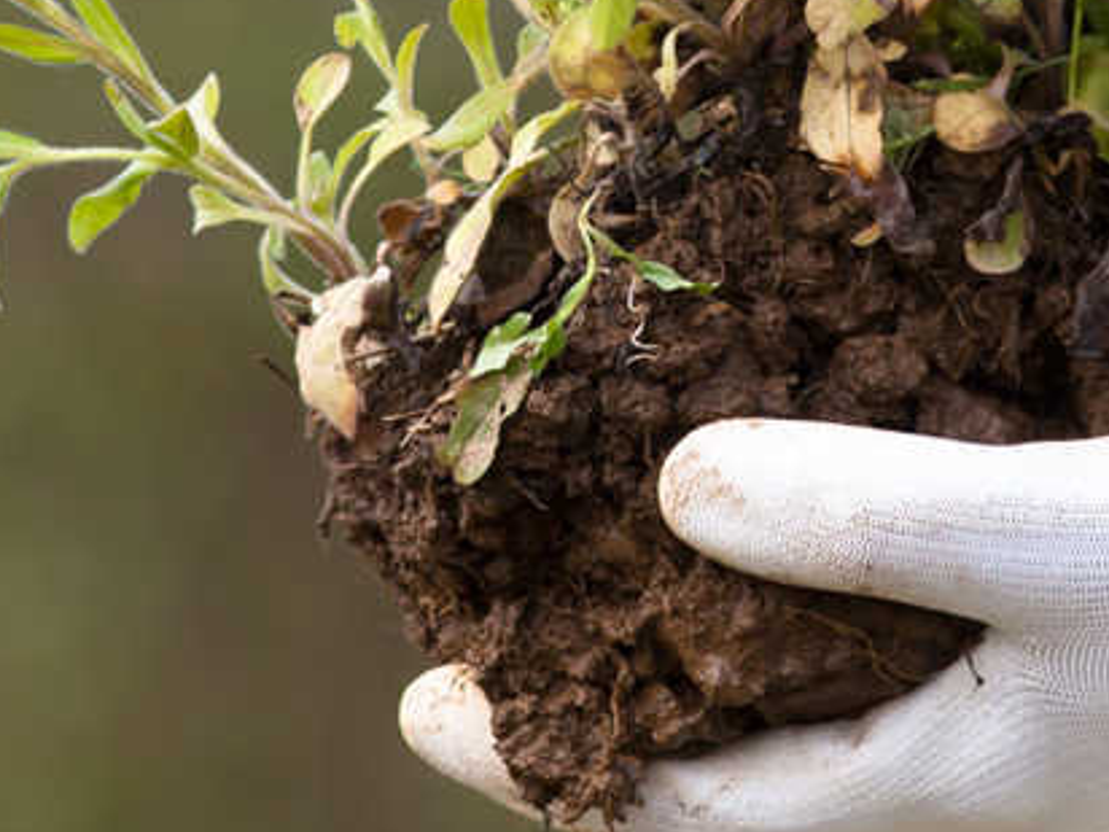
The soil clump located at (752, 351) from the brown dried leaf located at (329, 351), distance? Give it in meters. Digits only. 0.070
